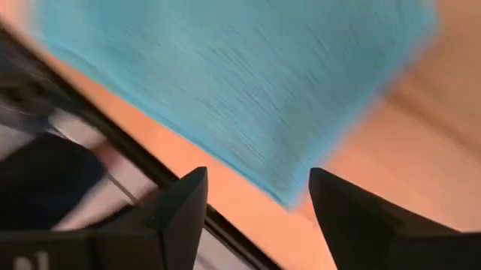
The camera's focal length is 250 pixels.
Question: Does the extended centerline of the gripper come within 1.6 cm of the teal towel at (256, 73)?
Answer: No

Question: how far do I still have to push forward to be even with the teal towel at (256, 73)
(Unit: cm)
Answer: 6.2

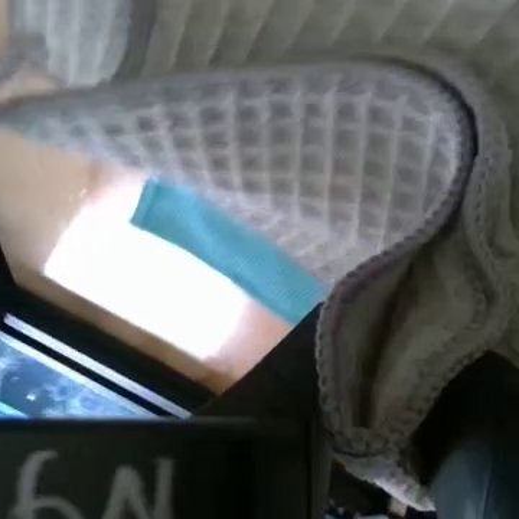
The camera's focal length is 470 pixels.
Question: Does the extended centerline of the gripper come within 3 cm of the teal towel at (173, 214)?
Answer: No

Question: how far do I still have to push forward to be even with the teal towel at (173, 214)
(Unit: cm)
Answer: 7.7

